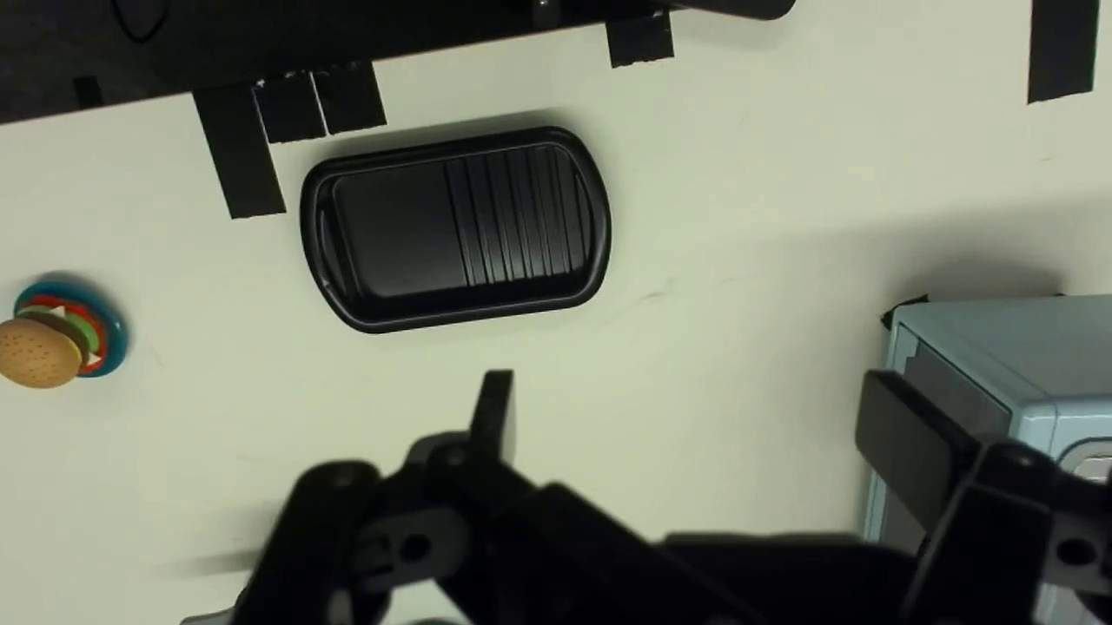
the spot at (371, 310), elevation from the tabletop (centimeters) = 1.8
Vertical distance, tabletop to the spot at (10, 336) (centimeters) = 6.5
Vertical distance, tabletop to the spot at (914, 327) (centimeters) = 5.3
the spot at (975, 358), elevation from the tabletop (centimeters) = 11.9
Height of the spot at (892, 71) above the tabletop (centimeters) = 0.0
